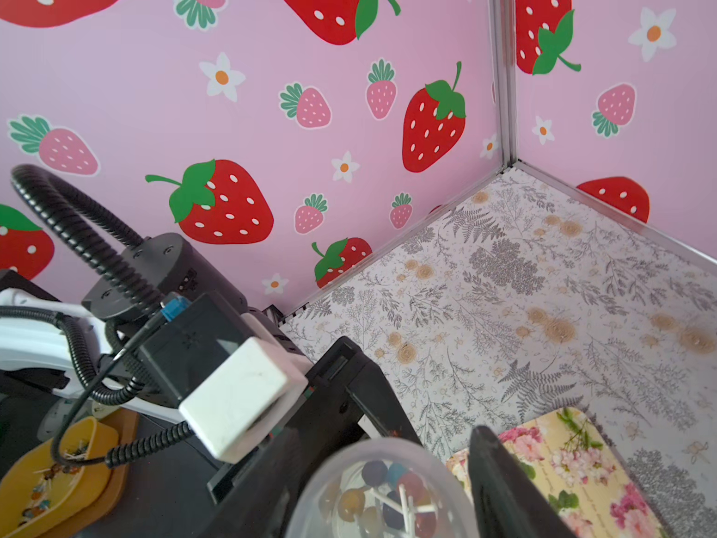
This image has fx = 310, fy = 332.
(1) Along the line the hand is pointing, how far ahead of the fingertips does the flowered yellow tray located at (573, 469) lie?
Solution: 197 mm
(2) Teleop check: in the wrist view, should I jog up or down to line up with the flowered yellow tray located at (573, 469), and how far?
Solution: down 311 mm
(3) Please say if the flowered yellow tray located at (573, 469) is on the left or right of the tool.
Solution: right
